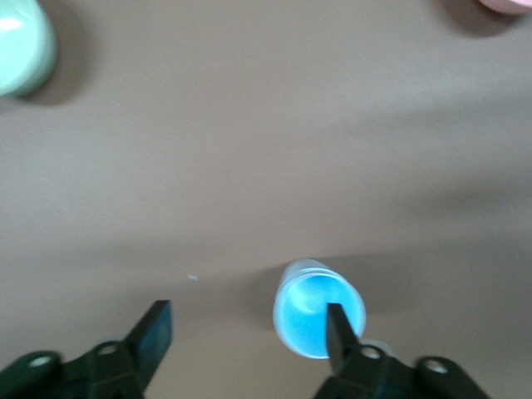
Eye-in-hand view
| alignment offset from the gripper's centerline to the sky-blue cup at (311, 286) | right by 59 millimetres and down by 50 millimetres |
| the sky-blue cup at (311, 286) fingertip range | 214 millimetres |
